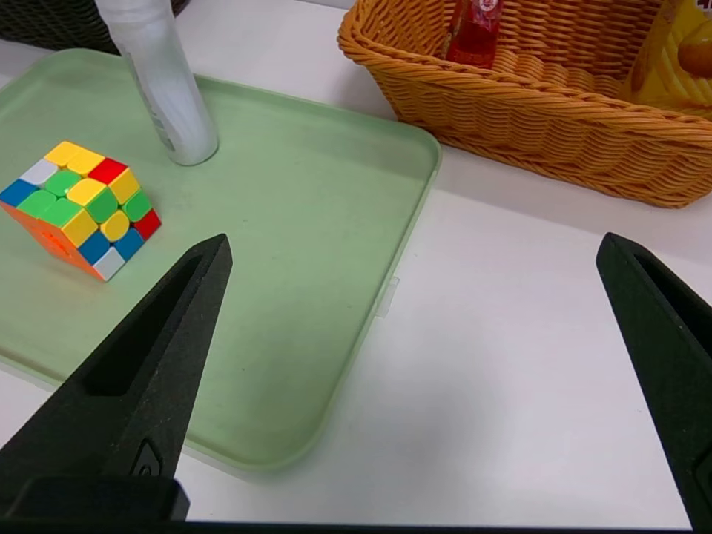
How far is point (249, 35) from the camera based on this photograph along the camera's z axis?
487mm

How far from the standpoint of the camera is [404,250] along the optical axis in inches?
12.97

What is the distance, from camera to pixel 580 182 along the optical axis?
1.131ft

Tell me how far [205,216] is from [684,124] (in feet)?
0.998

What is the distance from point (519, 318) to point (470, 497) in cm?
11.1

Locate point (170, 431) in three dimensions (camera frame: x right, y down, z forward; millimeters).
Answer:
(-33, 30, 88)

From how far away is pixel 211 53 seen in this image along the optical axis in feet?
1.551

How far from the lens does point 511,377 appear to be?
10.69 inches

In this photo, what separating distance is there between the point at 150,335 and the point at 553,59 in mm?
431

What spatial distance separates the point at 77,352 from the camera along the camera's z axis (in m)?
0.290

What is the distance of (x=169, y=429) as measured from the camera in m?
0.088

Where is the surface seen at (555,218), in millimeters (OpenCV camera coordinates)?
(143, -35, 341)

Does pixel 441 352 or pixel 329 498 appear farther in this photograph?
pixel 441 352

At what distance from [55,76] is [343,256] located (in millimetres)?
361

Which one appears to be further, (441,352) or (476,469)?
(441,352)

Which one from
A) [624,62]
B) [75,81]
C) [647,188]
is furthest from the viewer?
[75,81]

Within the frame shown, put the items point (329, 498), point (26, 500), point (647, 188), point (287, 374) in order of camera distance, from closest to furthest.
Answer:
point (26, 500)
point (329, 498)
point (287, 374)
point (647, 188)

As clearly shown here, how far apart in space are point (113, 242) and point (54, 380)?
0.088m

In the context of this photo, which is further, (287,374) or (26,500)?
(287,374)

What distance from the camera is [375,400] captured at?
26.7 cm

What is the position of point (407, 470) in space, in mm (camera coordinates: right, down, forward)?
(26, 104, 244)

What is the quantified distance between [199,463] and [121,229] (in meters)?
0.153

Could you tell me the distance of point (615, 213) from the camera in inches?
13.47
